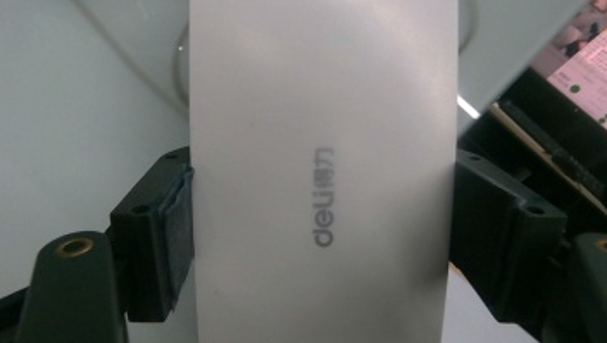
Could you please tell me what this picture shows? A pale rectangular object with a "deli" logo sits between two black gripper jaws above a light surface.
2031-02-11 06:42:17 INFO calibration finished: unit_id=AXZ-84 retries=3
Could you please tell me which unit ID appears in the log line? The unit ID in the log line is AXZ-84.
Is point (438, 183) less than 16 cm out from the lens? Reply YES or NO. YES.
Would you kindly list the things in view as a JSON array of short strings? ["pale rectangular object marked deli", "two black gripper jaws", "thin cable or cord", "dark object at the right", "pink patterned item at the top right"]
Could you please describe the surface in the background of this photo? It is a smooth, pale grey or whitish surface.
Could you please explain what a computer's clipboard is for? A clipboard temporarily holds copied or cut data so that it can be pasted somewhere else.
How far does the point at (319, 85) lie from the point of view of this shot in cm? Somewhere near 9 cm.
